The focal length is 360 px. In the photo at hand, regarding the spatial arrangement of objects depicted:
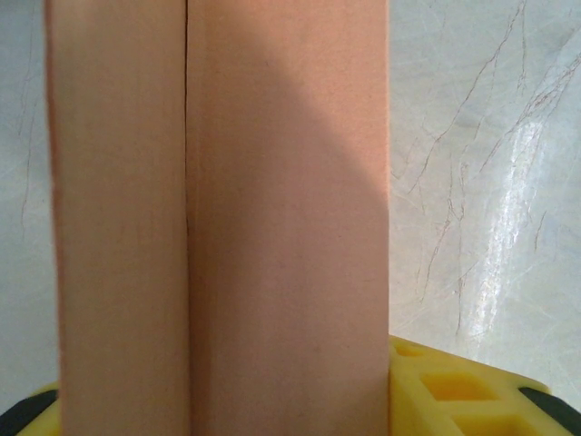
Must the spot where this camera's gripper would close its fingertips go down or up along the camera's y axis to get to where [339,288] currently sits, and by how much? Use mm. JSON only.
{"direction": "up", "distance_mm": 22}

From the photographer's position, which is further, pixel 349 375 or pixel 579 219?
pixel 579 219

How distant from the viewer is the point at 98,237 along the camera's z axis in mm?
46

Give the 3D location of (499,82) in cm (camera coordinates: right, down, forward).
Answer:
(9.9, -6.3, 16.3)

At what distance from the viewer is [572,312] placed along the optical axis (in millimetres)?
159

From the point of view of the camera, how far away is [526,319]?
16.1 cm

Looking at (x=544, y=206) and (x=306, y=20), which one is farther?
(x=544, y=206)

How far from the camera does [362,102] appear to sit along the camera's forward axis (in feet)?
0.224

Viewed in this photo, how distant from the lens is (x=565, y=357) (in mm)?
159

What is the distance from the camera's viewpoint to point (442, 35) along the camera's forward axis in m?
0.166

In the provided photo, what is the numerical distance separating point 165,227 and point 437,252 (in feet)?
0.453

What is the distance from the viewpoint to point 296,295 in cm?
7.0

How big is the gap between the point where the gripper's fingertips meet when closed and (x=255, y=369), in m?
0.023

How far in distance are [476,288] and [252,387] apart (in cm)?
13.1

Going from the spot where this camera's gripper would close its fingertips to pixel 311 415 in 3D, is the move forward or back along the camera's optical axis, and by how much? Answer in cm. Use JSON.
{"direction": "back", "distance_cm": 2.1}

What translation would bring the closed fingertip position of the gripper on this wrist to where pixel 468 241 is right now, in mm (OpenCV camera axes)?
(84, -25, 71)

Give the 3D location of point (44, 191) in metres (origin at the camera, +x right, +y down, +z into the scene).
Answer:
(-0.126, -0.015, 0.184)

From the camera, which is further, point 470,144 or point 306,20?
point 470,144

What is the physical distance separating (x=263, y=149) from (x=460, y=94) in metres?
0.136

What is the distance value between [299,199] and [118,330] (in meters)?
0.038

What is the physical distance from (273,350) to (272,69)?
0.180ft

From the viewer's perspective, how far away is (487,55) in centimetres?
16.4

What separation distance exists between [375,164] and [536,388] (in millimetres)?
50

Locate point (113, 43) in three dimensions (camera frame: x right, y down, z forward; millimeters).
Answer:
(-24, -24, 49)

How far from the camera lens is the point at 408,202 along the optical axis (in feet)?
0.546
